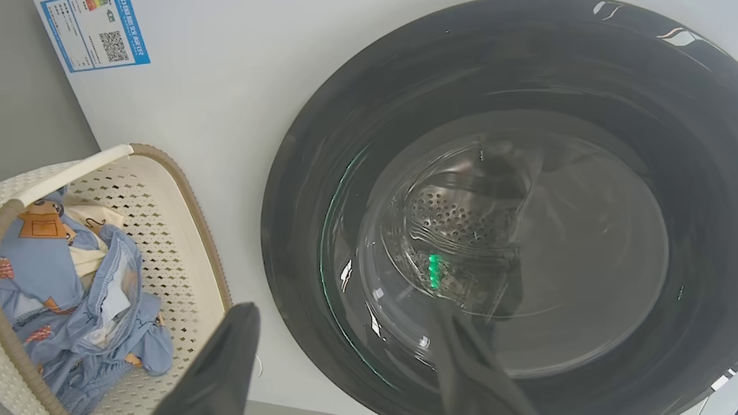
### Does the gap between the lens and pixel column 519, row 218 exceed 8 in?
yes

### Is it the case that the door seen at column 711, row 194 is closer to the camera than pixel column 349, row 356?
yes

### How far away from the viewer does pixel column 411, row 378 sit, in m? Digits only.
0.494

